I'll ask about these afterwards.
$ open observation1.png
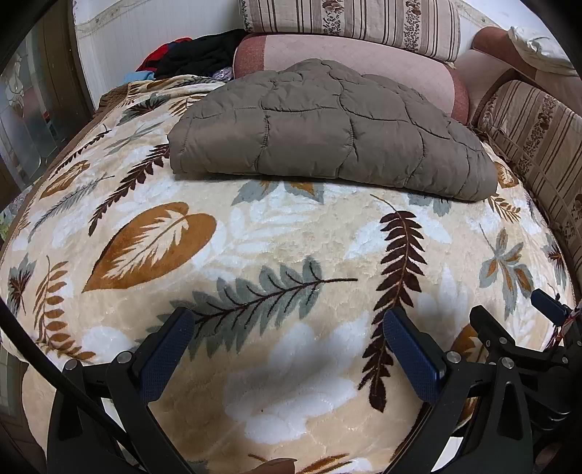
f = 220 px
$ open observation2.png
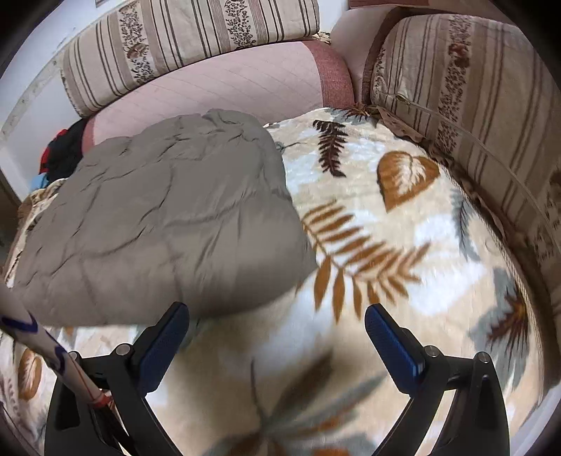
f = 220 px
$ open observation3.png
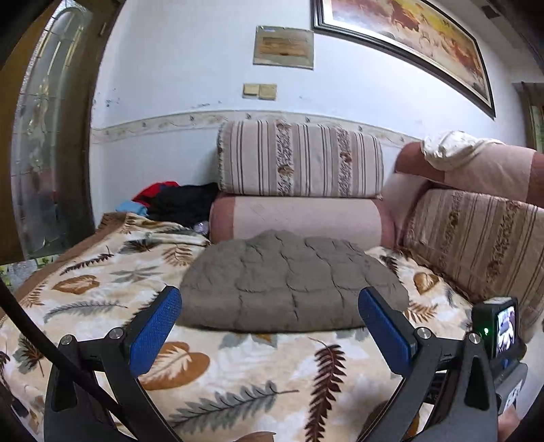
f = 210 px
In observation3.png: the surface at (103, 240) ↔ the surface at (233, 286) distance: 67 cm.
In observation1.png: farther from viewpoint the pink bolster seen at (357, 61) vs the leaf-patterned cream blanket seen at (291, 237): The pink bolster.
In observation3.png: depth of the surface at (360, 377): 26 cm.
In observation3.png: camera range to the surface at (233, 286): 39 cm.
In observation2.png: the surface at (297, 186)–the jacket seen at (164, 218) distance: 18 cm.
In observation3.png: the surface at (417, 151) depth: 84 cm.
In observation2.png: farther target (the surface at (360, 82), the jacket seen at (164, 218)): The surface at (360, 82).
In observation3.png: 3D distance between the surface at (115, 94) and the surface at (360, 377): 166 cm.
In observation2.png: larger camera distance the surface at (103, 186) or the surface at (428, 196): The surface at (428, 196).
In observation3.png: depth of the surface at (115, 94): 82 cm.
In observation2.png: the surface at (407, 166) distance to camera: 28 cm.
